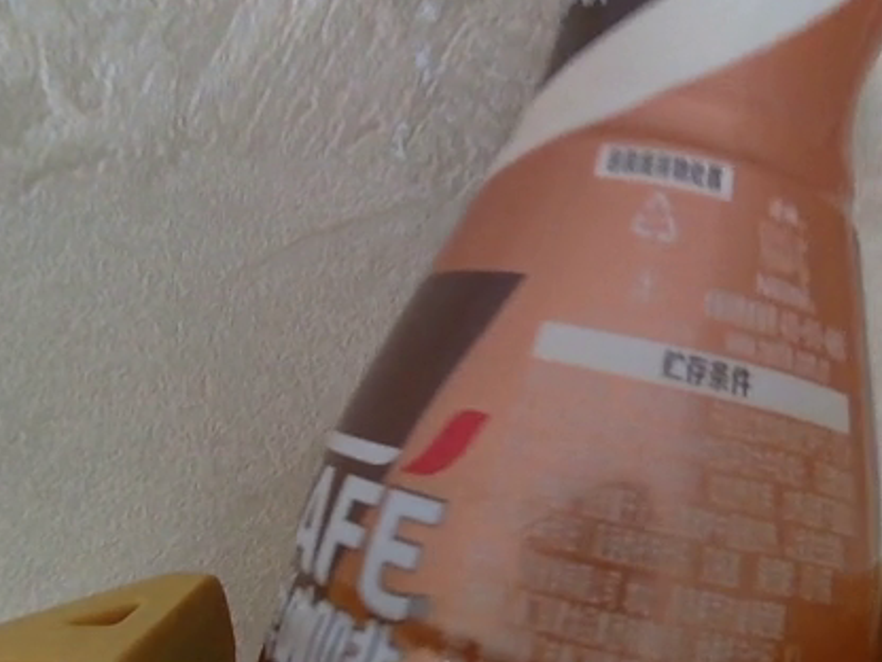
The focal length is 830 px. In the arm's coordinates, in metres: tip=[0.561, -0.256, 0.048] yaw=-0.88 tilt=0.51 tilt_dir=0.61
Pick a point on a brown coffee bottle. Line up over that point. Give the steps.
Brown coffee bottle: pixel (704, 389)
Where the gripper would land: (532, 600)
Offset right in the image: about 0.012 m
Offset up in the image: about 0.026 m
Image right, in the arm's axes = (cos(yaw), sin(yaw)) = (cos(-0.88), sin(-0.88)) = (0.637, -0.771)
Image up, in the arm's axes = (-sin(yaw), cos(yaw)) = (0.771, 0.637)
Move = offset right * image right + offset up * image up = 0.012 * (0.637, -0.771) + 0.026 * (0.771, 0.637) = (0.028, 0.007) m
Target = tip + move = (0.561, -0.256) + (0.028, 0.007) = (0.589, -0.249) m
Length of the move = sqrt(0.028^2 + 0.007^2) = 0.029 m
Lined up before the move (within 0.02 m)? 0.029 >= 0.02, so no
